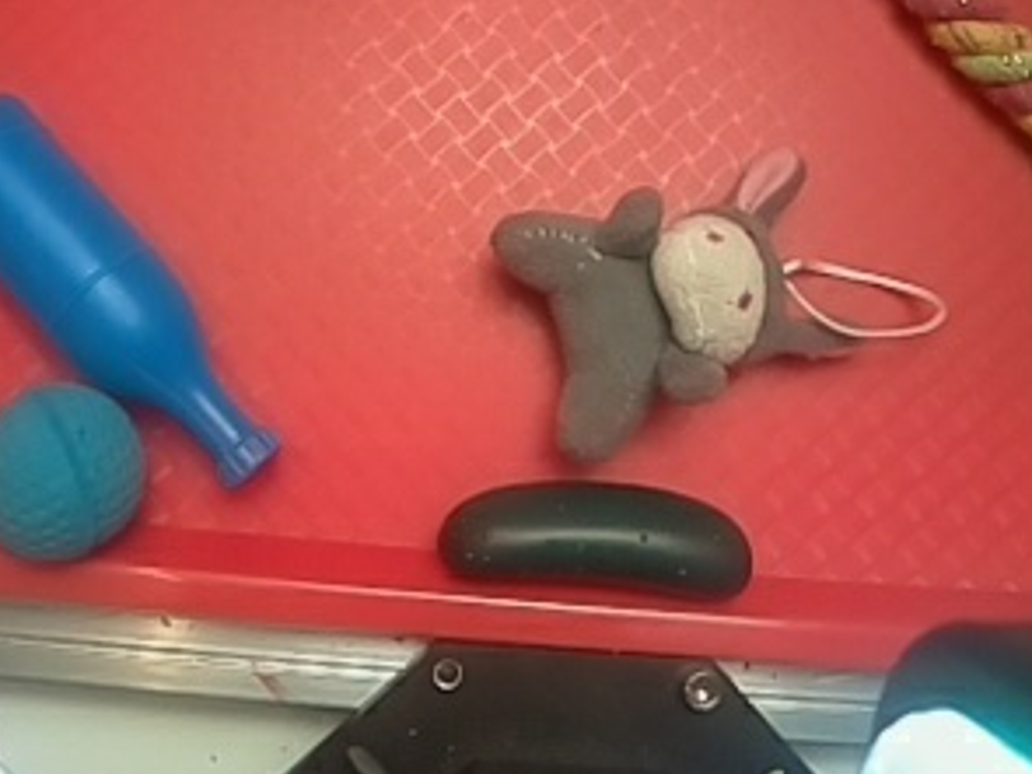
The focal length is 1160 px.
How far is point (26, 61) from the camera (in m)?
0.30
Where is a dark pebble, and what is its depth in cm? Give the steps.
Position in the image: (596, 541)
Edge pixels: (447, 523), (750, 548)
Apparent span = √((750 - 447)² + (548 - 523)²) = 304 px
Real span ≈ 7.0 cm
Distance = focal length · real span / apparent span = 1160 · 7.0 / 304 = 26.7 cm
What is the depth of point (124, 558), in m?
0.28
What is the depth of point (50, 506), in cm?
26.1
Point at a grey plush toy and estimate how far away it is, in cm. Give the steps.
Position in the image: (662, 295)
Edge pixels: (644, 194), (710, 397)
Apparent span = √((710 - 644)² + (397 - 194)²) = 213 px
Real span ≈ 4.8 cm
Distance = focal length · real span / apparent span = 1160 · 4.8 / 213 = 26.1 cm
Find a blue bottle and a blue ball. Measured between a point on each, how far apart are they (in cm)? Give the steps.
Blue bottle: pixel (89, 278), depth ≈ 26.7 cm
Blue ball: pixel (57, 474), depth ≈ 26.1 cm
Gap across the image ≈ 4.5 cm
Depth gap = 26.7 - 26.1 = 0.6 cm
Straight-line distance = √(gap across the image² + depth gap²) = √(4.5² + 0.6²) = 4.5 cm
